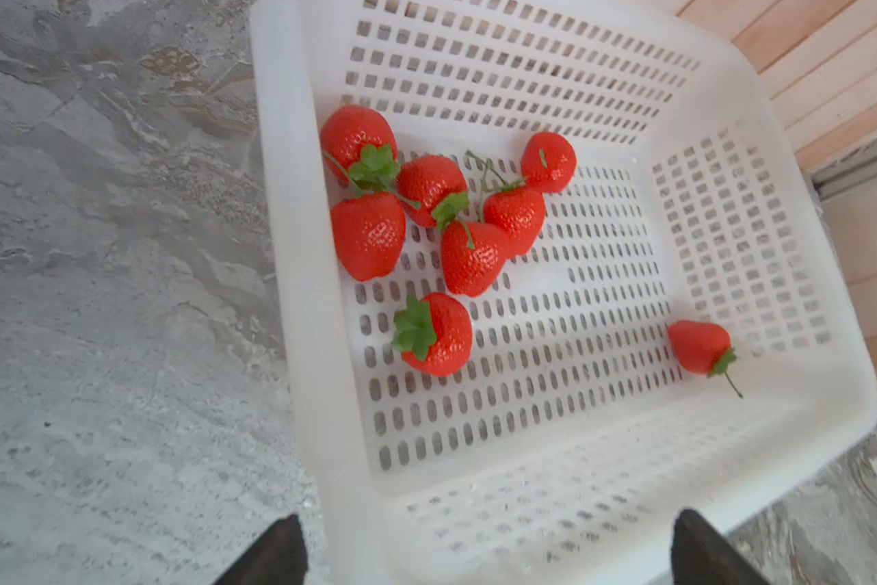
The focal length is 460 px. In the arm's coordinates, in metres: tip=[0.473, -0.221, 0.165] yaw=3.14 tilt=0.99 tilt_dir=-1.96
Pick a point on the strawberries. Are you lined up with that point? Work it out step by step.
Strawberries: at (434, 190)
Where the gripper would land, going straight down: (329, 509)
Offset right in the picture ~ 0.026 m
Offset up in the picture ~ 0.144 m
Picture right, in the arm's axes = (cos(yaw), sin(yaw)) = (cos(3.14), sin(3.14)) = (-1.000, 0.002)
Picture up, in the arm's axes = (-sin(yaw), cos(yaw)) = (-0.002, -1.000)
Move = offset right * picture right + offset up * picture up = 0.026 * (-1.000, 0.002) + 0.144 * (-0.002, -1.000) = (-0.026, -0.144) m
Target = tip + move = (0.473, -0.221) + (-0.026, -0.144) = (0.447, -0.365) m
Distance to move = sqrt((-0.026)**2 + (-0.144)**2) = 0.146 m
Lined up (within 0.02 m)? 0.146 >= 0.02, so no
